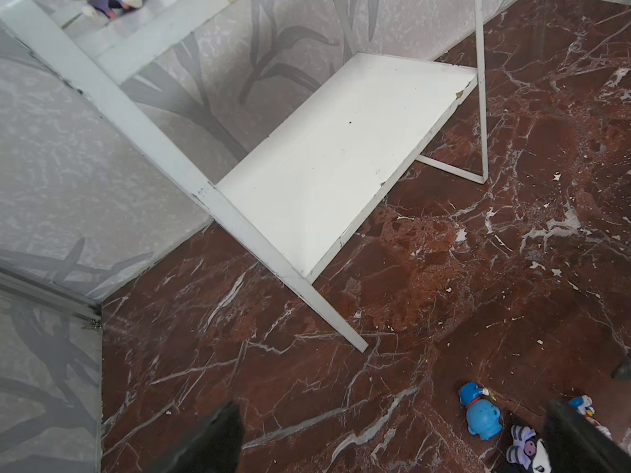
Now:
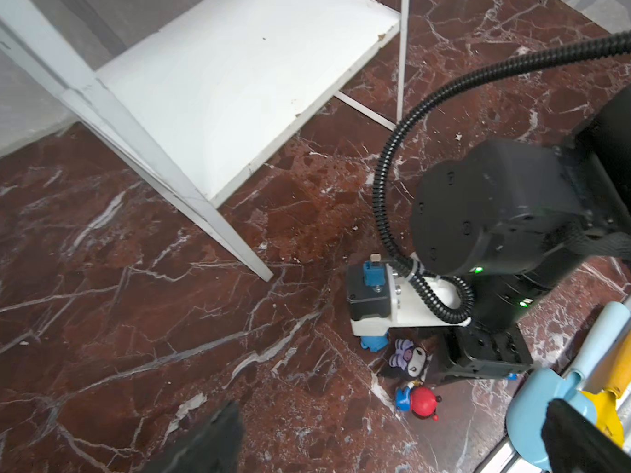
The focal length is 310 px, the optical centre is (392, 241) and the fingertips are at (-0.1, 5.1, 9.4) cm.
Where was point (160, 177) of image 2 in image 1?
[263, 260]
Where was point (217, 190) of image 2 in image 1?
[312, 266]
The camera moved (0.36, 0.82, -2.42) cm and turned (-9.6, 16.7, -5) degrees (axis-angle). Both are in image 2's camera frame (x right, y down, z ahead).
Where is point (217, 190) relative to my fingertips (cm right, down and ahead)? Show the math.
In image 1: (312, 266)
Lens distortion: small
Corrected for the turn = (312, 266) rotated by (9.6, -16.7, 5) degrees = (204, 201)
Disparity in x = 204 - 217 = -13 px
Pixels from centre = 204 - 392 = -188 px
Depth = (focal length · move right - pixels from centre · move ahead) / disparity = (310 · 0.36 - (-188) · (-2.42)) / (-13) = (111.6 - 454.96) / (-13) = -343.36 / (-13) = 26.4 cm
Right of the camera ≈ -14.9 cm
Down from the camera ≈ -4.0 cm
From the fingertips = (right, down, depth) - fingertips = (-14.9, -4.0, 26.4) - (-0.1, 5.1, 9.4) = (-14.8, -9.1, 17.0) cm
Between the fingers? no
